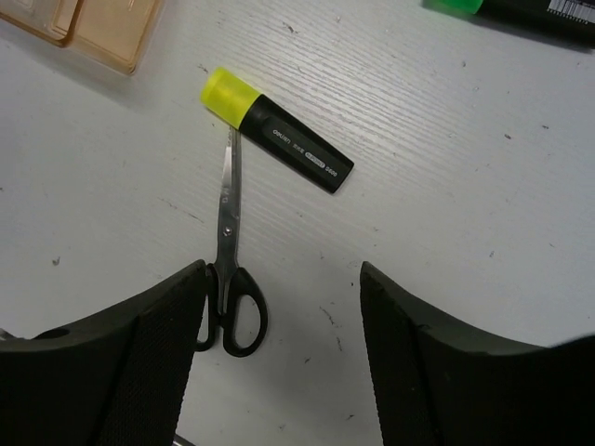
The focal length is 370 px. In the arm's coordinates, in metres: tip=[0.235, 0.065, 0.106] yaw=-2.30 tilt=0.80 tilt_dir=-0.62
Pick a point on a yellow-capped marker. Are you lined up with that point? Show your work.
Yellow-capped marker: pixel (280, 130)
Spot straight below the gripper: (305, 240)
Error right in the picture ≈ -0.014 m
Error up in the picture ≈ 0.070 m
Picture right, in the arm's axes = (cos(yaw), sin(yaw)) = (cos(-2.30), sin(-2.30)) = (-0.666, -0.746)
Picture up, in the arm's axes = (-sin(yaw), cos(yaw)) = (0.746, -0.666)
Move = error right · picture right + error up · picture up = -0.014 · (-0.666, -0.746) + 0.070 · (0.746, -0.666) = (0.062, -0.036) m
New position = tip + move = (0.235, 0.065) + (0.062, -0.036) = (0.297, 0.029) m
Length of the move = √(0.062² + (-0.036)²) = 0.072 m
Lined up (within 0.02 m)? 0.072 ≥ 0.02, so no
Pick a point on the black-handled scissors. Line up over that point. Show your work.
Black-handled scissors: pixel (228, 252)
Spot straight below the gripper: (305, 240)
Error right in the picture ≈ -0.052 m
Error up in the picture ≈ -0.009 m
Picture right, in the arm's axes = (cos(yaw), sin(yaw)) = (cos(-2.30), sin(-2.30)) = (-0.666, -0.746)
Picture up, in the arm's axes = (-sin(yaw), cos(yaw)) = (0.746, -0.666)
Move = error right · picture right + error up · picture up = -0.052 · (-0.666, -0.746) + (-0.009) · (0.746, -0.666) = (0.028, 0.045) m
New position = tip + move = (0.235, 0.065) + (0.028, 0.045) = (0.263, 0.110) m
Length of the move = √(0.028² + 0.045²) = 0.053 m
Lined up already (within 0.02 m)? 0.053 ≥ 0.02, so no
